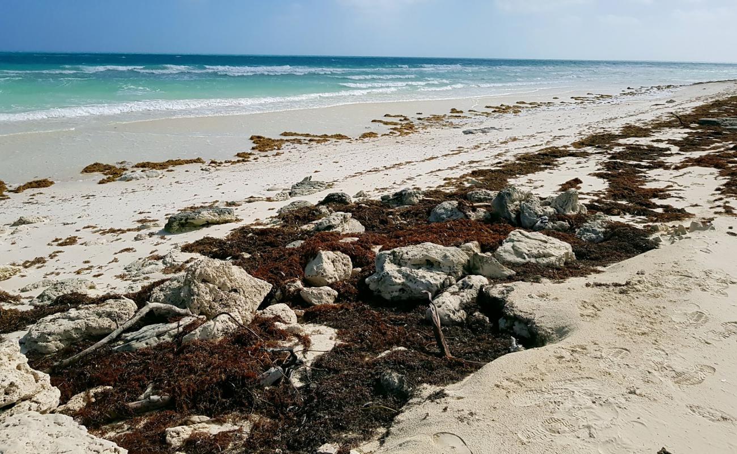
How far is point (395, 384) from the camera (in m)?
3.629
